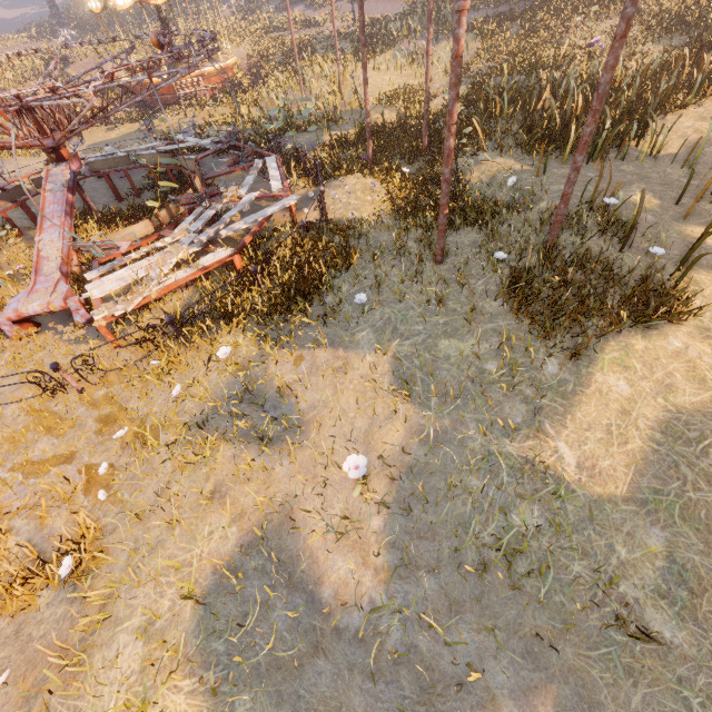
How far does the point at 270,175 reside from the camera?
1105 cm

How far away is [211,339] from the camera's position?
693cm

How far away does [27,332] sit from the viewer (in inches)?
308

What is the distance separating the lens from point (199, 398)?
5.95 meters

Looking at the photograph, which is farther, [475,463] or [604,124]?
[604,124]

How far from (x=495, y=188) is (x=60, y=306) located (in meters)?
11.2

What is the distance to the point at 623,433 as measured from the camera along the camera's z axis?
4555mm

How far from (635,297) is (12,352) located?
11548 mm

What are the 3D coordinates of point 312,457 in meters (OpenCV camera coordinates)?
(-0.64, 1.48, 5.19)

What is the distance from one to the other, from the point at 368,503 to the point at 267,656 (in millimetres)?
1850

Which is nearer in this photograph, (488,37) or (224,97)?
(488,37)

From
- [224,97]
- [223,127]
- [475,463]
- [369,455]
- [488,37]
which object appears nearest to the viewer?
[475,463]

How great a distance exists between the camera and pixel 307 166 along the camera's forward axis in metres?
13.4

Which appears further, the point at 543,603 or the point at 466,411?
the point at 466,411

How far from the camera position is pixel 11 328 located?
24.7ft

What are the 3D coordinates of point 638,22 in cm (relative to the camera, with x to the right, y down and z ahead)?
(1295, -1530, 1634)

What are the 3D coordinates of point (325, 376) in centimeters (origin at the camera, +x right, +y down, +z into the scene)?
(-51, 34, 593)

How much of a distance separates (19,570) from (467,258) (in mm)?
8461

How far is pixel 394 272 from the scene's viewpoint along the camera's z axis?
7.32 meters

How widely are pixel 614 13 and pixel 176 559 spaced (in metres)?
28.1

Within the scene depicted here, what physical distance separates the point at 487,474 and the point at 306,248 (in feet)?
21.2

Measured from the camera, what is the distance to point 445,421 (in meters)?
5.12

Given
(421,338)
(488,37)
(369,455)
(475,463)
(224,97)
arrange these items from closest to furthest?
(475,463), (369,455), (421,338), (488,37), (224,97)
